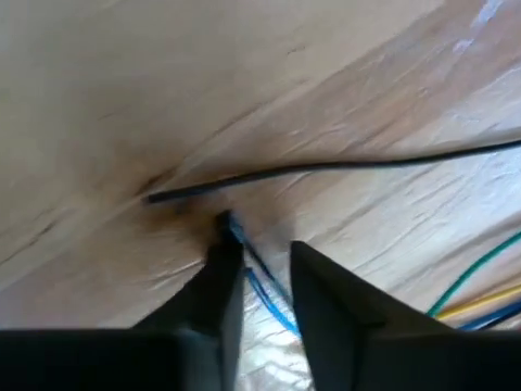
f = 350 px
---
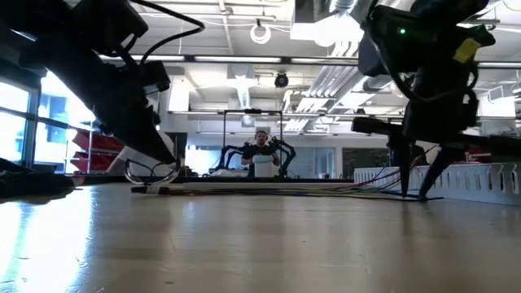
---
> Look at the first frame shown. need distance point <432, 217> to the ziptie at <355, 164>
About 3.9 cm.
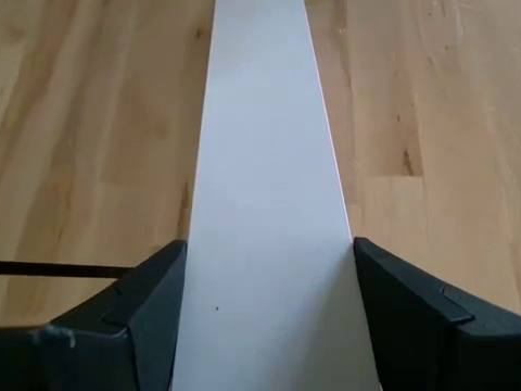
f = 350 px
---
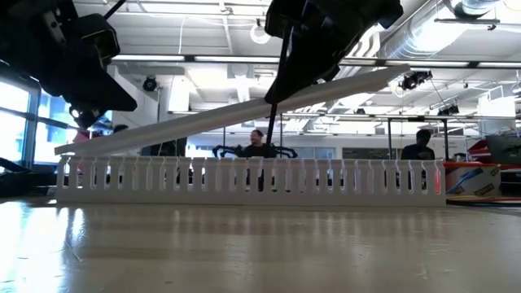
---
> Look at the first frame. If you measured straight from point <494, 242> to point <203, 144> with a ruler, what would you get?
About 11.3 cm.
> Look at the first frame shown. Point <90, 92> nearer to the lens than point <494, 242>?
yes
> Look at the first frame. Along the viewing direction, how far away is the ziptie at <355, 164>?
Somewhere near 9.9 cm.
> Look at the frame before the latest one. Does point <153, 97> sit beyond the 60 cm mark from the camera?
no
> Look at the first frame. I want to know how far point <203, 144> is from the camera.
Looks like 8.4 cm.
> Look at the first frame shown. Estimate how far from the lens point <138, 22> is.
That's 6.7 cm.
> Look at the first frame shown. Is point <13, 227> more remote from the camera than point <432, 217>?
no
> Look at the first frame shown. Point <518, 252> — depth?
The depth is 14.0 cm.
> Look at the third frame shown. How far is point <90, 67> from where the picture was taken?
27.2 cm or so.
